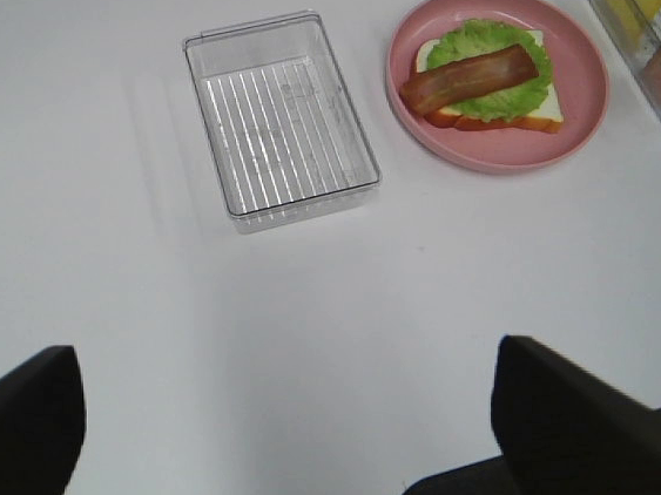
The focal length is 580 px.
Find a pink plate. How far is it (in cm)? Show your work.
Position in the image: (511, 149)
Edges: (391, 45), (603, 116)
Size in the image = sqrt((603 - 391)**2 + (116 - 45)**2) = 224 px
Actual size ~ 20.5 cm
Depth = focal length * actual size / size in the image = 580 * 20.5 / 224 = 53.1 cm
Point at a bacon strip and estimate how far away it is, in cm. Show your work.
Position in the image: (473, 78)
Edges: (403, 100), (530, 58)
Size in the image = sqrt((530 - 403)**2 + (100 - 58)**2) = 134 px
Actual size ~ 12.6 cm
Depth = focal length * actual size / size in the image = 580 * 12.6 / 134 = 54.5 cm
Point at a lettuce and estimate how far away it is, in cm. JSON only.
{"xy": [479, 36], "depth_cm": 56.6}
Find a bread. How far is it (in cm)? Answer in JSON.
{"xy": [547, 119], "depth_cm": 54.0}
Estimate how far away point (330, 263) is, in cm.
50.3
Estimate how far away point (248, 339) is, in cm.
47.4
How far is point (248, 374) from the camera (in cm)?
46.3
